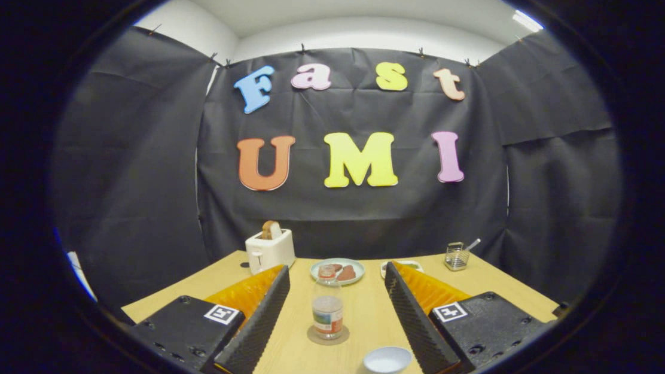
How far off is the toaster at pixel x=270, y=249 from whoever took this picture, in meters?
0.606
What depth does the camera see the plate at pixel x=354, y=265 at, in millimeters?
699
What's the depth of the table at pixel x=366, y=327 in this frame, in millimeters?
342
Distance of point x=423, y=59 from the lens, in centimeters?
95.5
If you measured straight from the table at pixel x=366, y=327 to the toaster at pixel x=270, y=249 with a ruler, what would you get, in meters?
0.416
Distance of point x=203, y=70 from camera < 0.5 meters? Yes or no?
No
